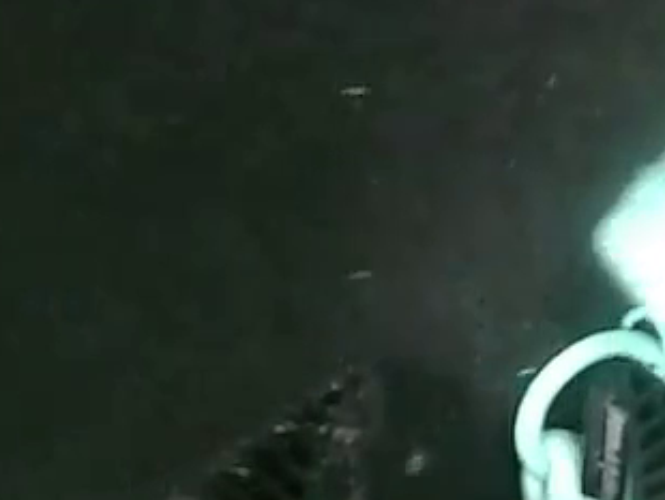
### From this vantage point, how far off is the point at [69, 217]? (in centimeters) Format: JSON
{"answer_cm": 12.7}

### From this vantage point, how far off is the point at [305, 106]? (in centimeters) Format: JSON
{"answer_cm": 11.9}

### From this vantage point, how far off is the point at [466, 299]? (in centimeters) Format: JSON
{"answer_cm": 12.4}

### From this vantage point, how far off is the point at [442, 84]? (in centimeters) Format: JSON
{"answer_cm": 11.6}

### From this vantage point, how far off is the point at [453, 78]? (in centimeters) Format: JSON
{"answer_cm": 11.6}

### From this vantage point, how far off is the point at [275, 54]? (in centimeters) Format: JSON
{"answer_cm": 11.8}

